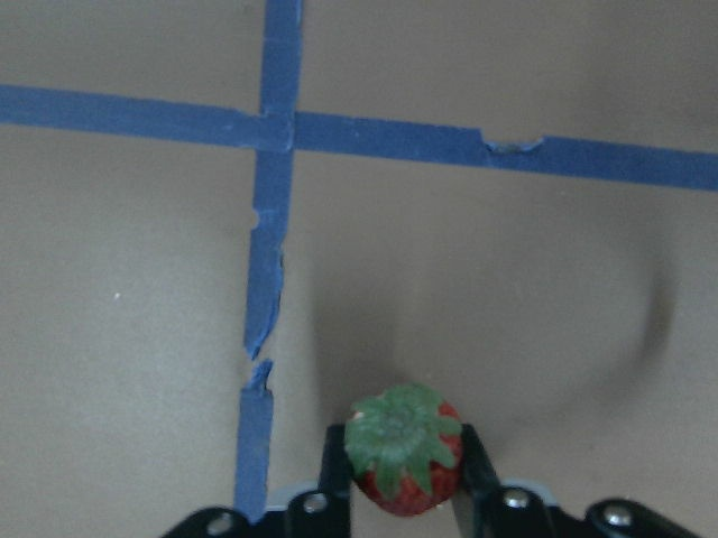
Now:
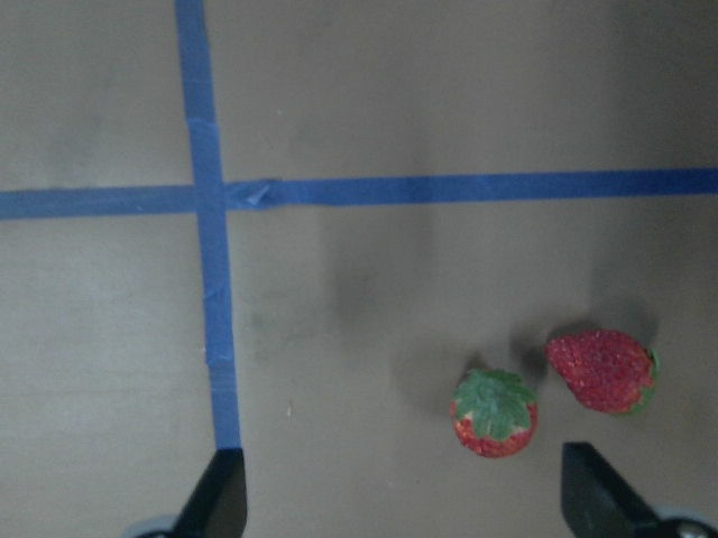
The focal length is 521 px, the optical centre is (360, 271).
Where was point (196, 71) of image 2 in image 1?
out of view
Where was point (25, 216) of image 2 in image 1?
out of view
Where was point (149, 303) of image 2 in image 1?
out of view
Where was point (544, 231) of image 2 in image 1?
out of view
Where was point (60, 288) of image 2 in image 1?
out of view
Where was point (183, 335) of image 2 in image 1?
out of view
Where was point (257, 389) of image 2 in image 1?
out of view
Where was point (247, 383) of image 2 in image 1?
out of view
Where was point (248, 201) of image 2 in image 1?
out of view
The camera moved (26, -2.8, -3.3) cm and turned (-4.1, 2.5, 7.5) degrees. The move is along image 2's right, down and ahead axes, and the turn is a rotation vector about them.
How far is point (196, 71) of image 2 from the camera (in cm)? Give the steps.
In image 1: out of view, so can't triangulate
Depth ~ 17.2 cm
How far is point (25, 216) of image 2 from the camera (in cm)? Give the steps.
In image 1: out of view, so can't triangulate
Depth ~ 17.8 cm
